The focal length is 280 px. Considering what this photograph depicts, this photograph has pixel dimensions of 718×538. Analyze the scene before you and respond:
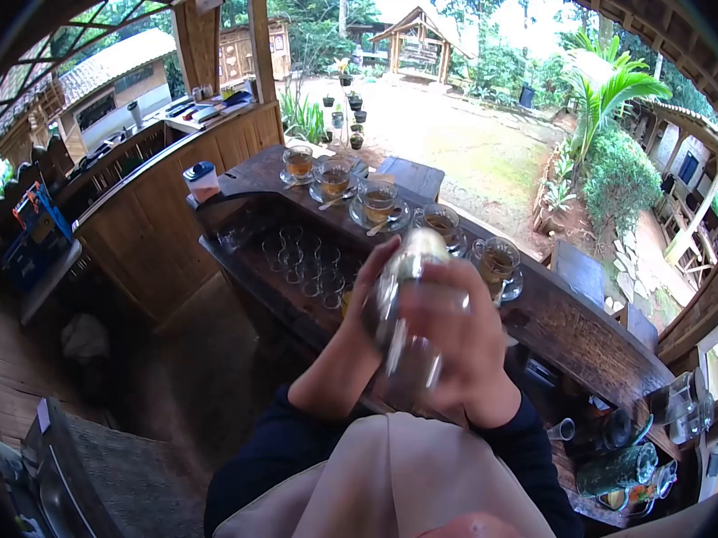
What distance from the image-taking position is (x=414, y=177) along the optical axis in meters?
1.24

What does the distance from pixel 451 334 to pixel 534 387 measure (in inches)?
22.20

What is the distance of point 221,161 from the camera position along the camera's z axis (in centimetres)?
128.6

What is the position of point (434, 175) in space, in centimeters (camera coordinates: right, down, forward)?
(37.1, -46.1, 126.7)

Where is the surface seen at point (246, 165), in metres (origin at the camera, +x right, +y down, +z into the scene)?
(-0.360, -0.336, 0.791)

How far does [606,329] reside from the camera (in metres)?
0.45

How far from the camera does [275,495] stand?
6.21 inches

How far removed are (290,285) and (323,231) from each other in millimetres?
184

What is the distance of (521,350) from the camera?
0.57 metres

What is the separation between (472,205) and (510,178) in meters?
1.02

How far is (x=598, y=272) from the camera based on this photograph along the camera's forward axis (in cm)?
91.8

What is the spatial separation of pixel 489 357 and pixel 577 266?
1.19m

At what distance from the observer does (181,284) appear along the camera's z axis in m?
1.41

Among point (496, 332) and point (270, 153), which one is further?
point (270, 153)

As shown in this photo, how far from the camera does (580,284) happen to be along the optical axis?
86.9cm

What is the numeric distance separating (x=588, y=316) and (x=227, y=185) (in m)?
1.02

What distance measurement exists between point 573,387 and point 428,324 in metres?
0.66

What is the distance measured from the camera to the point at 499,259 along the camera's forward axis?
51.9cm

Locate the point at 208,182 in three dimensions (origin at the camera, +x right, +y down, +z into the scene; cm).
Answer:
(-41.0, -24.1, 64.9)
